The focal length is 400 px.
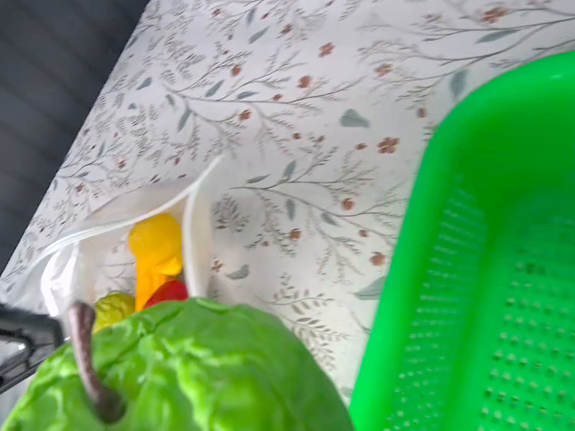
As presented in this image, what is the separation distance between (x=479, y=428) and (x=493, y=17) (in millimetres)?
313

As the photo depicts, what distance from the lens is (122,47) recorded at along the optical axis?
73.1cm

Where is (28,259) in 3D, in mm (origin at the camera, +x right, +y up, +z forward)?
(-411, -65, 566)

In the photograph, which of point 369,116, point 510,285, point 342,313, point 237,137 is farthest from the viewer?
point 237,137

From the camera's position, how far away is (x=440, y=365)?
282 millimetres

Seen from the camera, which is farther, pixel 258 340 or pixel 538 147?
pixel 538 147

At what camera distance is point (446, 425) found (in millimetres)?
289

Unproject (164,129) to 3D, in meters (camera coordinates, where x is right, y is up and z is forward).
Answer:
(-0.172, 0.113, 0.541)

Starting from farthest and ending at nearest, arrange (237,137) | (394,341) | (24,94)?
(24,94), (237,137), (394,341)

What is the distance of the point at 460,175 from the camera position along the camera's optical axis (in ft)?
0.904

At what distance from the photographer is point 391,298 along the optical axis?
0.246m

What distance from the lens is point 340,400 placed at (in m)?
0.078

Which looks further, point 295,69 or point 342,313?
point 295,69

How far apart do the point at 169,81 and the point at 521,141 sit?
44.7cm

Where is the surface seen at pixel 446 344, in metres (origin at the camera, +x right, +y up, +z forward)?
(0.095, -0.077, 0.285)

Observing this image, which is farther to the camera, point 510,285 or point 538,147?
point 510,285

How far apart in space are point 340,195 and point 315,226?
0.115 ft

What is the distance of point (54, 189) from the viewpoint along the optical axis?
606 millimetres

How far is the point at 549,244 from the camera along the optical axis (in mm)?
320

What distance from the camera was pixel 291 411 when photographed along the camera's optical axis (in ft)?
0.217

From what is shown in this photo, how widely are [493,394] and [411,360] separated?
0.080 meters

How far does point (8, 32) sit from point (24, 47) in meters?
0.031

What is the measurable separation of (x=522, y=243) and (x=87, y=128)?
23.62 inches
